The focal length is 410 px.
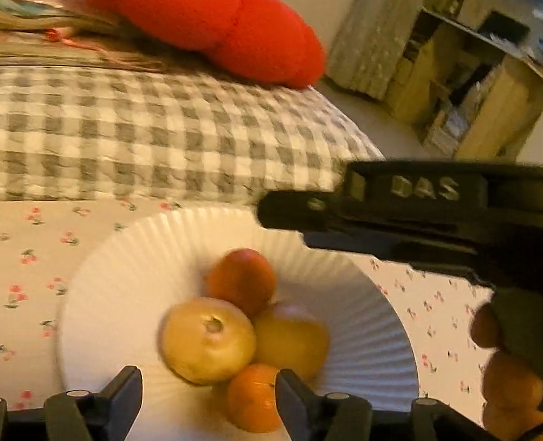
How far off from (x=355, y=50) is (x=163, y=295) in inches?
86.73

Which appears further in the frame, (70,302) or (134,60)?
(134,60)

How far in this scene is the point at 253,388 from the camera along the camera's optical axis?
189 millimetres

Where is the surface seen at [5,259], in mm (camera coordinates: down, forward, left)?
(22, 234, 182)

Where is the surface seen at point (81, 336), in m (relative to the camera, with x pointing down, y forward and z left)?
(0.056, 0.178, 0.094)

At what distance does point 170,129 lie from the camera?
33.6 centimetres

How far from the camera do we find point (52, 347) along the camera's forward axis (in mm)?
204

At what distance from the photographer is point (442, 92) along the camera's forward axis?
2.116 m

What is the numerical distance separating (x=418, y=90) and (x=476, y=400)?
2.253m

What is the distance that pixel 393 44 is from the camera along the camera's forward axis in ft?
6.891

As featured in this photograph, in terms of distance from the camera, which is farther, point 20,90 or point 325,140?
point 325,140

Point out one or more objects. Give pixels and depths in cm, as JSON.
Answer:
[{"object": "curtain", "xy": [393, 5], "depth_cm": 195.4}]

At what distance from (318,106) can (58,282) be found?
368mm

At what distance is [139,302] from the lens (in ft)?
0.730

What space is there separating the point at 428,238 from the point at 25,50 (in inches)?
16.86

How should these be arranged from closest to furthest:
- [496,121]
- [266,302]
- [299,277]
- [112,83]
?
[266,302] < [299,277] < [112,83] < [496,121]

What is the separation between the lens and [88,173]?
29.9 centimetres

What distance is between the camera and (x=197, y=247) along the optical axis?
0.877 feet
